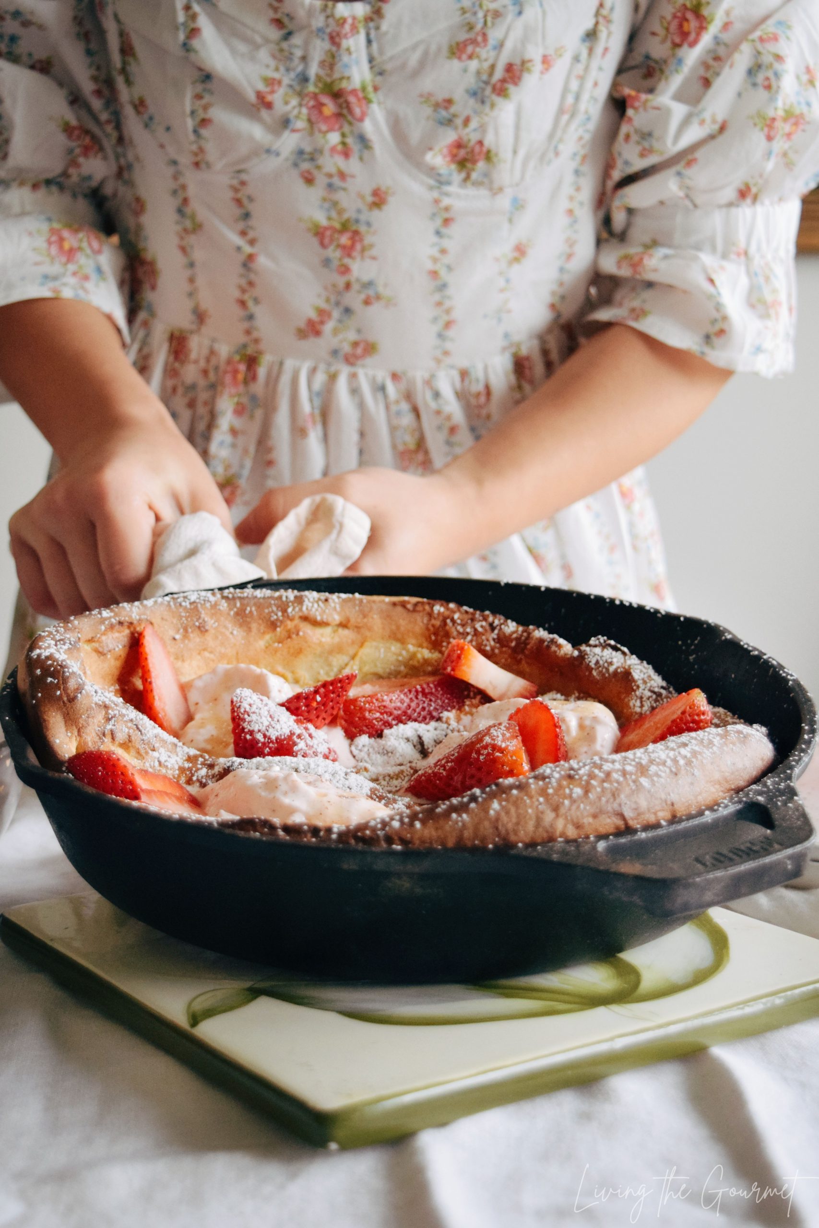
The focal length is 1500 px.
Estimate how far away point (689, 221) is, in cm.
73.7
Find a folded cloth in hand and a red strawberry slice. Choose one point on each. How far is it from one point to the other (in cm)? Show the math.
Folded cloth in hand: pixel (278, 554), depth ≈ 61.3 cm
Red strawberry slice: pixel (403, 705), depth ≈ 53.8 cm
Offset across the image ≈ 7.7 cm
Depth offset = 61.3 − 53.8 = 7.5 cm
Total distance = √(offset across the image² + depth offset²) = √(7.7² + 7.5²) = 10.7 cm
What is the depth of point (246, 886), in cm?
40.5
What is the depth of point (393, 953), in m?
0.415
